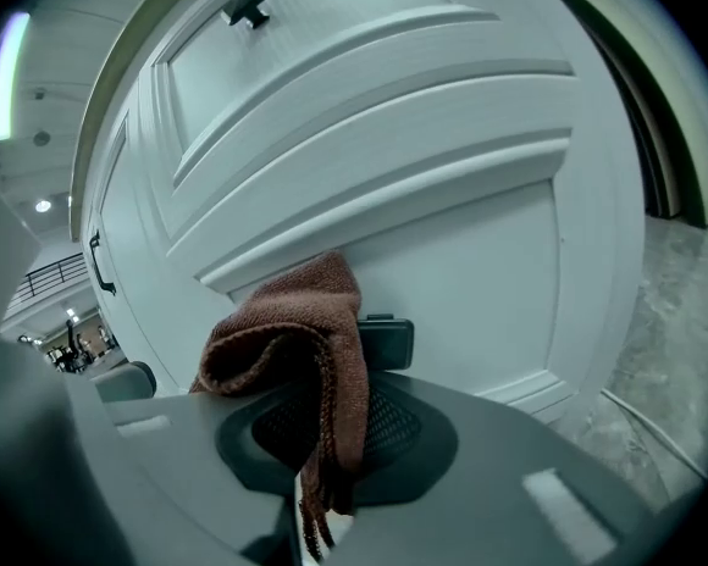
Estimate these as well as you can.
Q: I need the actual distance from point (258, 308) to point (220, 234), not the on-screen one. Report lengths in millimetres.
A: 50 mm
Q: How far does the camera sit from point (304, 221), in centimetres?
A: 7.9 cm
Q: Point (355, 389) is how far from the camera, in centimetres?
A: 8.0 cm
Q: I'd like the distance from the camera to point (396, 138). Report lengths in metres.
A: 0.060 m
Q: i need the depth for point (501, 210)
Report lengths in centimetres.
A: 6.6 cm
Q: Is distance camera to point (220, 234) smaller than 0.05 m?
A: no
